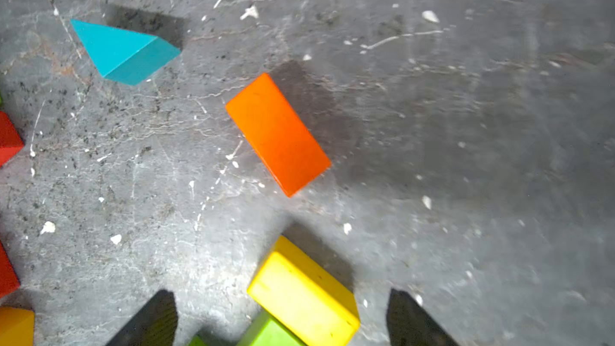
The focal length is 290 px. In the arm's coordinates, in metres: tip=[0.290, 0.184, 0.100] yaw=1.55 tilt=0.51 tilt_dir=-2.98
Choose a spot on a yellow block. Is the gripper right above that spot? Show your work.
Yellow block: pixel (293, 287)
Spot straight below the gripper: (303, 228)
Offset right in the image ~ -0.004 m
Offset up in the image ~ -0.023 m
Image right, in the arm's axes = (cos(yaw), sin(yaw)) = (cos(1.55), sin(1.55)) = (0.021, 1.000)
Image up, in the arm's axes = (-sin(yaw), cos(yaw)) = (-1.000, 0.021)
Move = offset right * image right + offset up * image up = -0.004 * (0.021, 1.000) + (-0.023) * (-1.000, 0.021) = (0.023, -0.004) m
Target = tip + move = (0.290, 0.184) + (0.023, -0.004) = (0.313, 0.180) m
Length of the move = sqrt(0.023**2 + (-0.004)**2) = 0.023 m
Lined up (within 0.02 m)? 0.023 >= 0.02, so no
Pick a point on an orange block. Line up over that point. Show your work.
Orange block: pixel (273, 129)
Spot straight below the gripper: (303, 228)
Offset right in the image ~ -0.015 m
Offset up in the image ~ 0.057 m
Image right, in the arm's axes = (cos(yaw), sin(yaw)) = (cos(1.55), sin(1.55)) = (0.021, 1.000)
Image up, in the arm's axes = (-sin(yaw), cos(yaw)) = (-1.000, 0.021)
Move = offset right * image right + offset up * image up = -0.015 * (0.021, 1.000) + 0.057 * (-1.000, 0.021) = (-0.057, -0.014) m
Target = tip + move = (0.290, 0.184) + (-0.057, -0.014) = (0.233, 0.170) m
Length of the move = sqrt((-0.057)**2 + (-0.014)**2) = 0.059 m
Already lined up (within 0.02 m)? 0.059 >= 0.02, so no
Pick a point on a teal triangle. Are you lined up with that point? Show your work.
Teal triangle: pixel (110, 43)
Spot straight below the gripper: (303, 228)
Offset right in the image ~ -0.109 m
Offset up in the image ~ 0.103 m
Image right, in the arm's axes = (cos(yaw), sin(yaw)) = (cos(1.55), sin(1.55)) = (0.021, 1.000)
Image up, in the arm's axes = (-sin(yaw), cos(yaw)) = (-1.000, 0.021)
Move = offset right * image right + offset up * image up = -0.109 * (0.021, 1.000) + 0.103 * (-1.000, 0.021) = (-0.105, -0.107) m
Target = tip + move = (0.290, 0.184) + (-0.105, -0.107) = (0.185, 0.077) m
Length of the move = sqrt((-0.105)**2 + (-0.107)**2) = 0.150 m
Lined up (within 0.02 m)? 0.150 >= 0.02, so no
